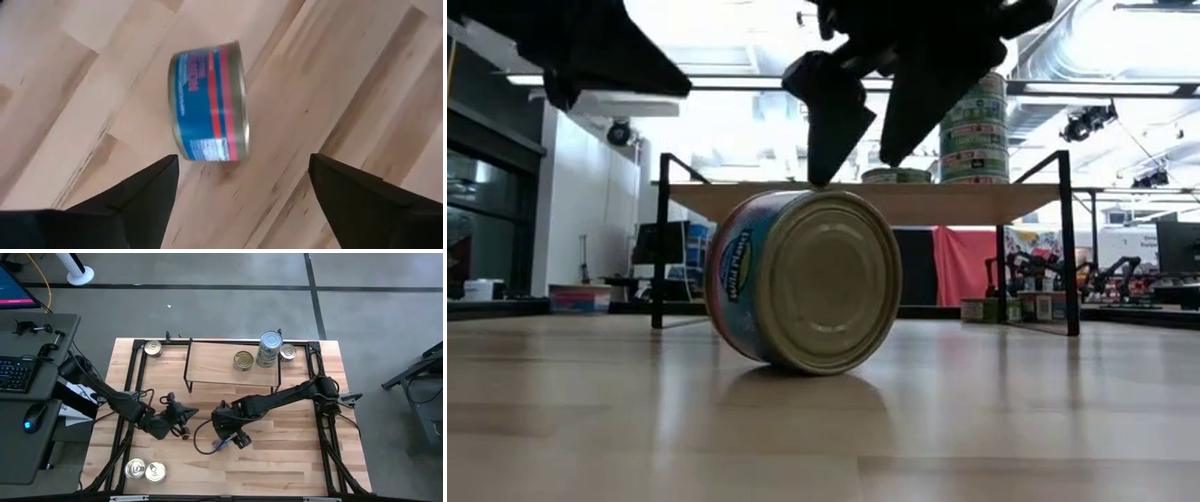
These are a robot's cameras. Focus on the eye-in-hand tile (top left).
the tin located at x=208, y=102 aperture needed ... 0.043 m
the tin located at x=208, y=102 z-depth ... 0.124 m
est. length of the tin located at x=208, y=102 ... 0.070 m
